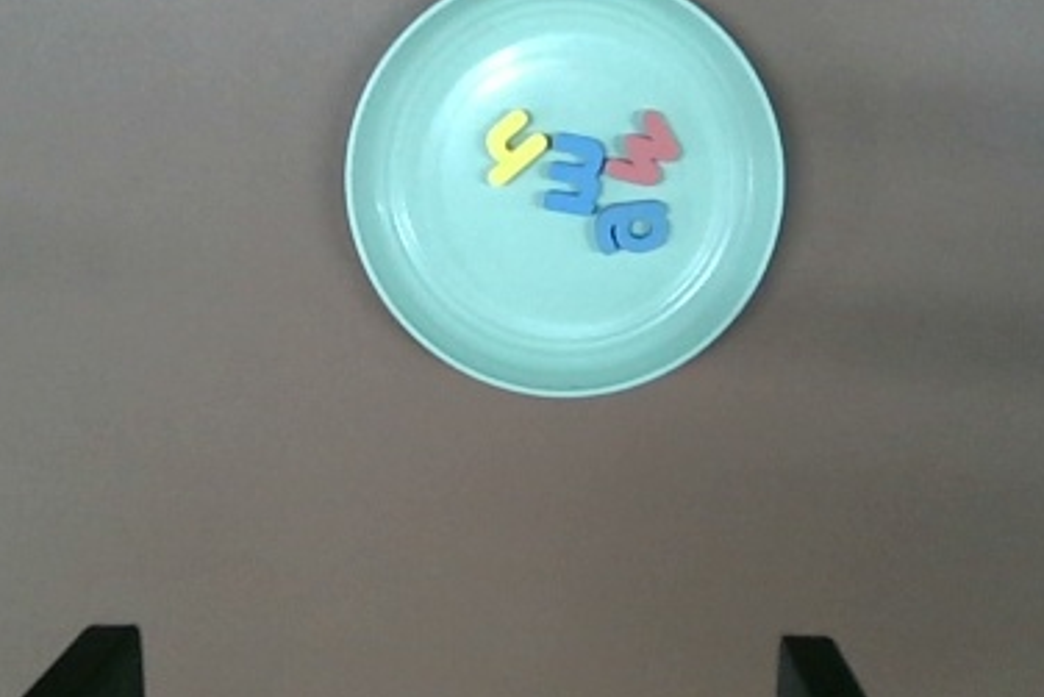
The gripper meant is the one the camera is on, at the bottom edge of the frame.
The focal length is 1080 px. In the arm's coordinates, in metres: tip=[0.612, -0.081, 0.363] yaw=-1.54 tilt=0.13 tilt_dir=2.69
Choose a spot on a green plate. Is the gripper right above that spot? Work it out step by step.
Green plate: at (523, 301)
Where the gripper would land: (556, 254)
Gap right in the picture ≈ -0.017 m
Gap up in the picture ≈ -0.023 m
Picture right, in the arm's axes = (cos(yaw), sin(yaw)) = (cos(-1.54), sin(-1.54)) = (0.031, -1.000)
Picture up, in the arm's axes = (-sin(yaw), cos(yaw)) = (1.000, 0.031)
Move = gap right × picture right + gap up × picture up = -0.017 × (0.031, -1.000) + (-0.023) × (1.000, 0.031) = (-0.024, 0.016) m
New position = tip + move = (0.612, -0.081) + (-0.024, 0.016) = (0.588, -0.065) m
Length of the move = √((-0.024)² + 0.016²) = 0.029 m
Lined up (within 0.02 m)? 0.029 ≥ 0.02, so no
